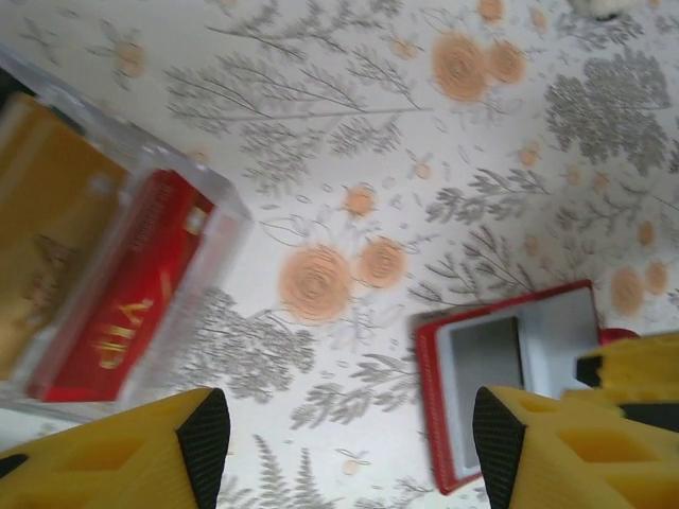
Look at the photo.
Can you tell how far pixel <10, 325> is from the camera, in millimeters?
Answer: approximately 137 millimeters
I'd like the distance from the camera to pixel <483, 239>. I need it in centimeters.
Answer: approximately 27.3 centimeters
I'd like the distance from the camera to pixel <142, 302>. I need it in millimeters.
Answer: approximately 159 millimeters
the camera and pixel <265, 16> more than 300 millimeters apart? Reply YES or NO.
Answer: NO
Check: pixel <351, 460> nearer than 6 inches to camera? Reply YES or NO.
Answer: NO
